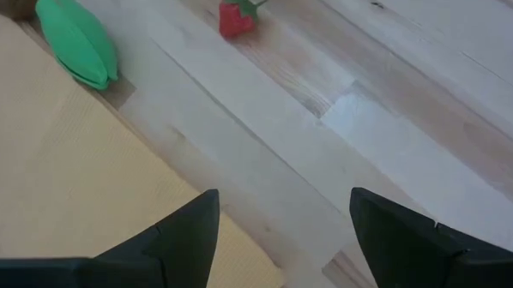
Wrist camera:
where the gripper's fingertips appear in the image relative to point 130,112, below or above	below
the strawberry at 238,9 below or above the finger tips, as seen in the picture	above
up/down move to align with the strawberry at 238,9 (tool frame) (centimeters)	up 8.4
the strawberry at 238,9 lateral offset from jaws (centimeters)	left 2.8
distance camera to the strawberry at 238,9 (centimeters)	22.0
